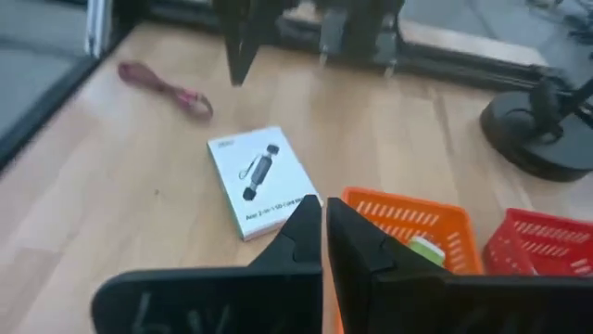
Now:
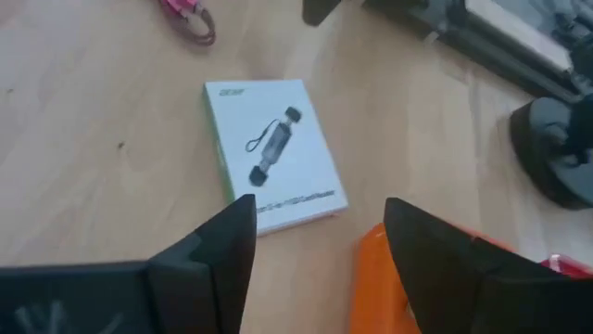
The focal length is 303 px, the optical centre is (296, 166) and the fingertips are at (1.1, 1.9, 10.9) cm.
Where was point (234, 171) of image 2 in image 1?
[231, 193]
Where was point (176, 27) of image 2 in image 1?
[186, 112]
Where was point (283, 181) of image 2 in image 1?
[268, 194]
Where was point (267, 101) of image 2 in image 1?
[252, 144]
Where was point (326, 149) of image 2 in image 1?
[301, 168]
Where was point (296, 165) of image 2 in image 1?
[278, 182]
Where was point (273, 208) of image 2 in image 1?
[262, 213]
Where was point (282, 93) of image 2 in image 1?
[263, 136]
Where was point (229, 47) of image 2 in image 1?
[224, 117]
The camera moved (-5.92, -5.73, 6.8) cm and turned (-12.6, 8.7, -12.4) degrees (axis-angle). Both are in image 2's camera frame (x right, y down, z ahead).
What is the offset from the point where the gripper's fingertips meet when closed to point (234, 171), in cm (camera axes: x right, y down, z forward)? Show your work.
Match in image 1: (231, 193)
Lens distortion: small
Corrected for the turn = (231, 193) rotated by (12.6, -8.7, 12.4) degrees = (183, 105)
Disparity in y = 105 - 171 = -66 px
Pixels from centre = 105 - 166 = -61 px
Depth = (focal length · move down - pixels from centre · move ahead) / disparity = (303 · (-5.73) - (-61) · 6.8) / (-66) = (-1736.19 - (-414.8)) / (-66) = -1321.39 / (-66) = 20.0 cm
Right of the camera = (x - centre x) · depth / focal length = (234 - 296) · 20.0 / 303 = -4.1 cm
Down from the camera = (y - centre y) · depth / focal length = (171 - 166) · 20.0 / 303 = 0.3 cm
From the fingertips = (right, down, depth) - fingertips = (-4.1, 0.3, 20.0) - (1.1, 1.9, 10.9) = (-5.2, -1.6, 9.1) cm
Is that point where the fingertips would close? no
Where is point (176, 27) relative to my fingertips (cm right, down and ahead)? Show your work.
Match in image 1: (186, 112)
Lens distortion: small
Corrected for the turn = (186, 112) rotated by (12.6, -8.7, 12.4) degrees = (144, 1)
Disparity in x = 144 - 176 = -32 px
Pixels from centre = 144 - 296 = -152 px
Depth = (focal length · move right - pixels from centre · move ahead) / disparity = (303 · (-5.92) - (-152) · 6.8) / (-32) = (-1793.76 - (-1033.6)) / (-32) = -760.16 / (-32) = 23.8 cm
Right of the camera = (x - centre x) · depth / focal length = (176 - 296) · 23.8 / 303 = -9.4 cm
Down from the camera = (y - centre y) · depth / focal length = (27 - 166) · 23.8 / 303 = -10.9 cm
From the fingertips = (right, down, depth) - fingertips = (-9.4, -10.9, 23.8) - (1.1, 1.9, 10.9) = (-10.5, -12.8, 12.9) cm
Is that point where the fingertips would close? no
